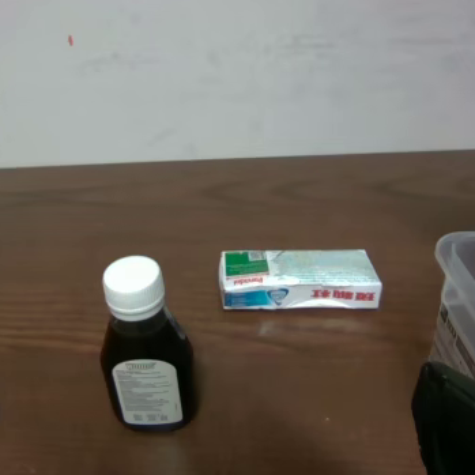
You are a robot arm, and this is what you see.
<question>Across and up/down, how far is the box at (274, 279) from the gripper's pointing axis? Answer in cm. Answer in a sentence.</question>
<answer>It's 6.1 centimetres right and 10.8 centimetres down in the gripper's frame.</answer>
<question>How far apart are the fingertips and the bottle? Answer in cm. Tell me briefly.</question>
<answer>My estimate: 14.2 centimetres.</answer>
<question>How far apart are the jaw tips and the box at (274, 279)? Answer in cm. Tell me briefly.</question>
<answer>24.7 centimetres, roughly.</answer>
